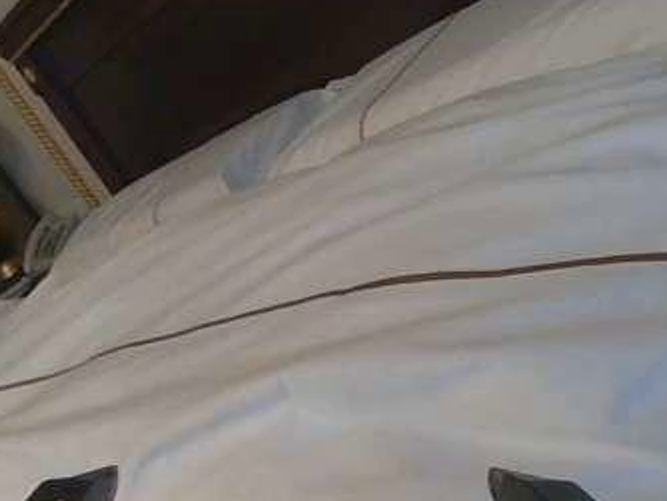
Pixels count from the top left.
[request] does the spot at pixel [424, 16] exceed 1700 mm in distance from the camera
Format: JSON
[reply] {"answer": false}
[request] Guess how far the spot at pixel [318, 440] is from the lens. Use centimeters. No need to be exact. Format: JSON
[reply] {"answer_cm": 38}
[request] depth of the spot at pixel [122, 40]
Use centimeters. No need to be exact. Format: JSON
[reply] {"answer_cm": 178}
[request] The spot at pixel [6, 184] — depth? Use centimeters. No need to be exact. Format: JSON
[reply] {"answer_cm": 246}
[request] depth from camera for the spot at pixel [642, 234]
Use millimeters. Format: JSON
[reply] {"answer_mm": 354}
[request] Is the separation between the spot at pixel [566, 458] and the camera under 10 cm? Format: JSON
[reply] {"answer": false}
